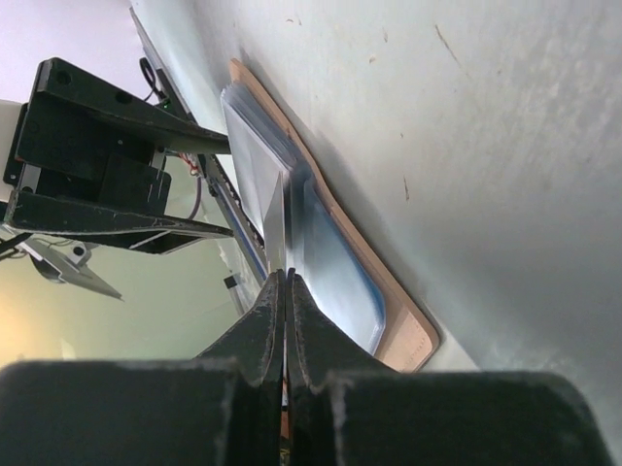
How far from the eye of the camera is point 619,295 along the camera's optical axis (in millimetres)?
66

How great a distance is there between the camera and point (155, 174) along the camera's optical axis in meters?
0.296

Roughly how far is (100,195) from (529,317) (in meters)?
0.256

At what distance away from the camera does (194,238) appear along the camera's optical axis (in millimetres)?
277

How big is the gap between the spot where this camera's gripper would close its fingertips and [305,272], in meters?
0.048

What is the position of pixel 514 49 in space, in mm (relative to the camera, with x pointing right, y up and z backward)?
(31, 28, -65)

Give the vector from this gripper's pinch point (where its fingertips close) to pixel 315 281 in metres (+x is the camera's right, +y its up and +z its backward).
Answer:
(0.011, -0.005, -0.039)

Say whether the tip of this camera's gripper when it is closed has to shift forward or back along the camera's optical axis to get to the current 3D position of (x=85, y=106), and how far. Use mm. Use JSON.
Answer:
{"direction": "forward", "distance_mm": 87}

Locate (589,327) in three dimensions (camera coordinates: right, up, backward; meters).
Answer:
(0.048, -0.016, -0.074)

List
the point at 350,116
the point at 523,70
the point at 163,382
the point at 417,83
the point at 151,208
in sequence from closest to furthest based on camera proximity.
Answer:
1. the point at 163,382
2. the point at 523,70
3. the point at 417,83
4. the point at 350,116
5. the point at 151,208

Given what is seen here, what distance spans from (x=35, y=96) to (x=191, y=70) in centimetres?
16.1

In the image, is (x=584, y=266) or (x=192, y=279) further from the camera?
(x=192, y=279)

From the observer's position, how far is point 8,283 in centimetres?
149.2

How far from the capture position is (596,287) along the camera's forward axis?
0.069 meters

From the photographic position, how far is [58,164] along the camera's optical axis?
244mm

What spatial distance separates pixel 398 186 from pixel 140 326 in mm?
1792

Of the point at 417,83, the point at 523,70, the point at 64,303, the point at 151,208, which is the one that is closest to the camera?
the point at 523,70

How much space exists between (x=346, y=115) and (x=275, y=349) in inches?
2.95

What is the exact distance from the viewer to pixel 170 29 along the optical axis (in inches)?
15.31

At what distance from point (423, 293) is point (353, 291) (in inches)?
1.27

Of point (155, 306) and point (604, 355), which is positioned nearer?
point (604, 355)

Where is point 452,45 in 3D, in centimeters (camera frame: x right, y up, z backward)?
(2.6, 3.4, -7.7)

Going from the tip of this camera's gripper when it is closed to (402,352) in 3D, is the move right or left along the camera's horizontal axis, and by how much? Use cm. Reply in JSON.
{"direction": "right", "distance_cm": 4.1}

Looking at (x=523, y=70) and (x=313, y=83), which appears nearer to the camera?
(x=523, y=70)

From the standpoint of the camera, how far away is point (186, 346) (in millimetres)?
1794

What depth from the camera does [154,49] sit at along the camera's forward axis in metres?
0.617
